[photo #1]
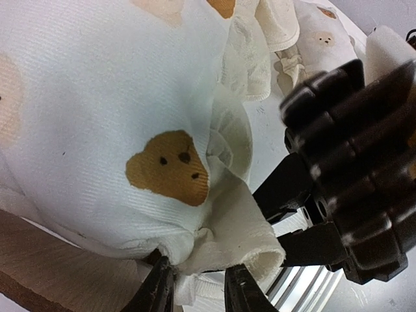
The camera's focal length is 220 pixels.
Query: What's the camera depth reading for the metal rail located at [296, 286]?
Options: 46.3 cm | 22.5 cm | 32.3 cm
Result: 22.5 cm
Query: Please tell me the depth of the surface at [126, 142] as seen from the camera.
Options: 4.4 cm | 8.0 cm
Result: 8.0 cm
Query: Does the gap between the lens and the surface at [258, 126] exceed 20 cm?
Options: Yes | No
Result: Yes
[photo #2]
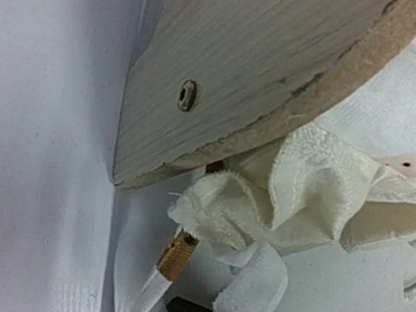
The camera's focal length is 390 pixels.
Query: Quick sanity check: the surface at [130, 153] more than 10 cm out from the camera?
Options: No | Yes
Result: Yes
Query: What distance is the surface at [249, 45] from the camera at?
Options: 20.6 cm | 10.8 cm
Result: 10.8 cm
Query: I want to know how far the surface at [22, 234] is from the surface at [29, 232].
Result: 0.5 cm
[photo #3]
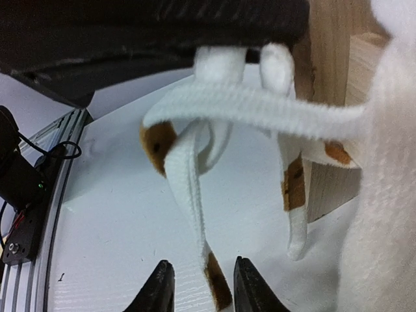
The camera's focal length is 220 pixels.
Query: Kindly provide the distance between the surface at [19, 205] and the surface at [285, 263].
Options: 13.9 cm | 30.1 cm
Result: 30.1 cm
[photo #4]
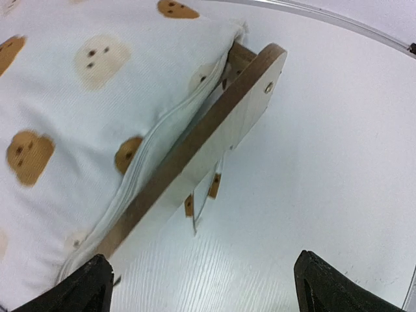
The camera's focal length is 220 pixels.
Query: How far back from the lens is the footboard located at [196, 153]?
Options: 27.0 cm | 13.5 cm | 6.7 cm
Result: 13.5 cm
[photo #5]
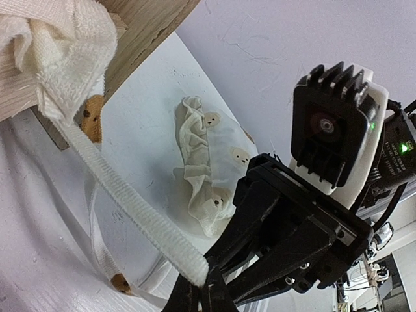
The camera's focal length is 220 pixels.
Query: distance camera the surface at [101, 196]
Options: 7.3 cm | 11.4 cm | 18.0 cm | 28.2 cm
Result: 18.0 cm
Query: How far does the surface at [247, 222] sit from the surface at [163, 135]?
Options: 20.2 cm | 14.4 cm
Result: 20.2 cm
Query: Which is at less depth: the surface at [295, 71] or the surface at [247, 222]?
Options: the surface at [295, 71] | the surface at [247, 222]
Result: the surface at [247, 222]
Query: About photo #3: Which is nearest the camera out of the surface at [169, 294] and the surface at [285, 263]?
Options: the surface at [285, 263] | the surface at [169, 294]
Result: the surface at [169, 294]
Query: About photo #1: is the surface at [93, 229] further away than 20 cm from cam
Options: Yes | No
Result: No
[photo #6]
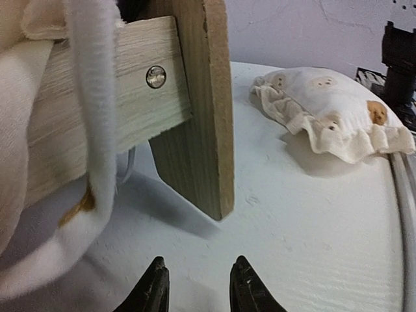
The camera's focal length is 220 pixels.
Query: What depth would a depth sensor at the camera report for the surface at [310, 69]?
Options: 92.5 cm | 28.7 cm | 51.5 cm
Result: 28.7 cm
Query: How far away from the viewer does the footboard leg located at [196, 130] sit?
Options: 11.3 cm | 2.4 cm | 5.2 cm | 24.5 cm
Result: 11.3 cm
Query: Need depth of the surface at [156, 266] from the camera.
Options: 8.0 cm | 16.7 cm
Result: 8.0 cm
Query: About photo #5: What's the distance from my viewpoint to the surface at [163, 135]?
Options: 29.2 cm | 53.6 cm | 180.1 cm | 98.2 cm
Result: 29.2 cm
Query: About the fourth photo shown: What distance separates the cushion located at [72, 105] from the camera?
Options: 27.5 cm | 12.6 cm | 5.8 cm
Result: 12.6 cm
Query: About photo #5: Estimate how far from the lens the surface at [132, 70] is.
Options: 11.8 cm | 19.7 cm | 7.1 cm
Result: 11.8 cm
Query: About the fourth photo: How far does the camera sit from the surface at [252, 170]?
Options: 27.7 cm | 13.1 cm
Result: 27.7 cm
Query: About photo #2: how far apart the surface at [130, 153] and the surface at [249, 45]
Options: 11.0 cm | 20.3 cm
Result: 11.0 cm
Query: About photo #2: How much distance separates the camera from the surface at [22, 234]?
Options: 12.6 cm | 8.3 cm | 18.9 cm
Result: 18.9 cm
